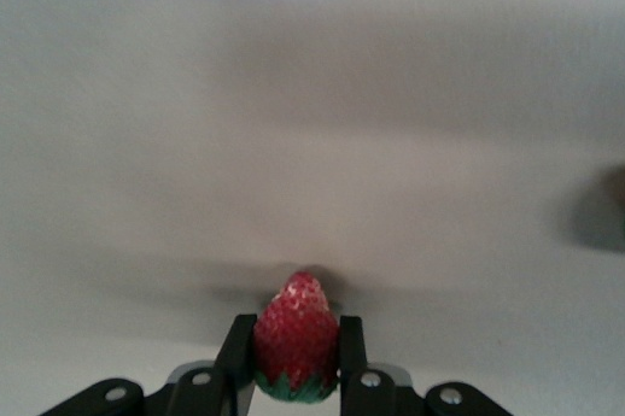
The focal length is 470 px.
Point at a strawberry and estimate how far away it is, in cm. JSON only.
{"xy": [297, 328], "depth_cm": 13.6}
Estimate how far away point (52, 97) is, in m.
0.133
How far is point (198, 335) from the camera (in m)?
0.167
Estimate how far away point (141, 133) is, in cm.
13.6
